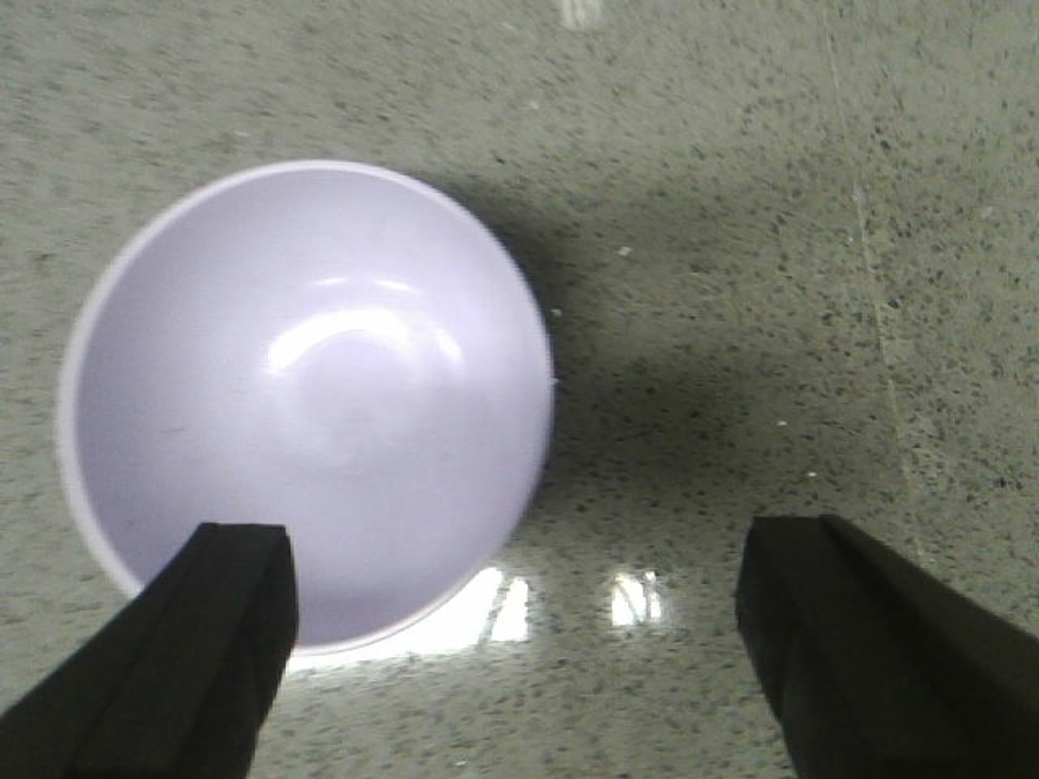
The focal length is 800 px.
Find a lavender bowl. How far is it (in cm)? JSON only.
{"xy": [310, 398], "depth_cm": 26.0}
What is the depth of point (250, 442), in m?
0.257
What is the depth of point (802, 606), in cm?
9.0
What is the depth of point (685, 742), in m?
0.257
